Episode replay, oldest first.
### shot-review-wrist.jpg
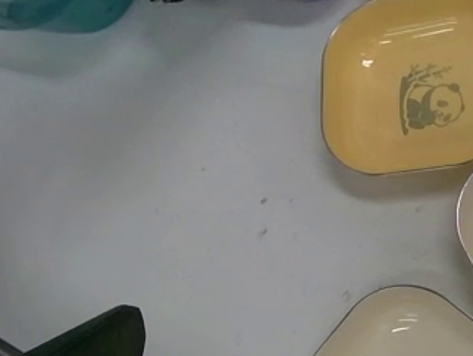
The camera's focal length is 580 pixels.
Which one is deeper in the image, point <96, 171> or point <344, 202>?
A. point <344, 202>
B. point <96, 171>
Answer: B
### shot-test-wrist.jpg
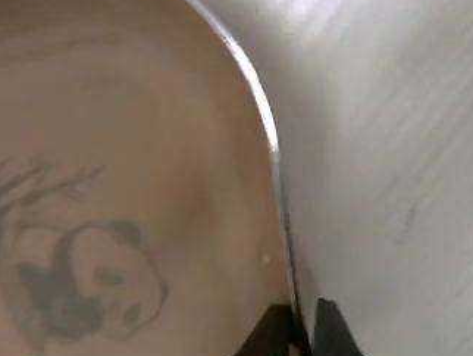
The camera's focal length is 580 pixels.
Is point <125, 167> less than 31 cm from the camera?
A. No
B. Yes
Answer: B
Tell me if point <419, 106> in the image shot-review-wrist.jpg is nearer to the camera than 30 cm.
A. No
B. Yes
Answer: A
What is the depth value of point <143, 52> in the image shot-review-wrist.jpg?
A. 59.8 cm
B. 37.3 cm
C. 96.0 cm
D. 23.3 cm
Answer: A
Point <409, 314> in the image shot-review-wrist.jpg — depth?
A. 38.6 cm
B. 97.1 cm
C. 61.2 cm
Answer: A
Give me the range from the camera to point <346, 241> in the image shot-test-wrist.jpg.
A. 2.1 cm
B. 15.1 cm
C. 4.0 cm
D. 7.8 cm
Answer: B
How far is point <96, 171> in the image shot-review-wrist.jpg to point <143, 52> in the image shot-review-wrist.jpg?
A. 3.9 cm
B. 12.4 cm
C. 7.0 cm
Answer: B
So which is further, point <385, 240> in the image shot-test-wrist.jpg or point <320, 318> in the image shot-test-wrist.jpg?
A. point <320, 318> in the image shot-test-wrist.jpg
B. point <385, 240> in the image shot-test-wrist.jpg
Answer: B
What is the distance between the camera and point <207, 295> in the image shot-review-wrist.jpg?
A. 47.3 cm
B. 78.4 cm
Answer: A
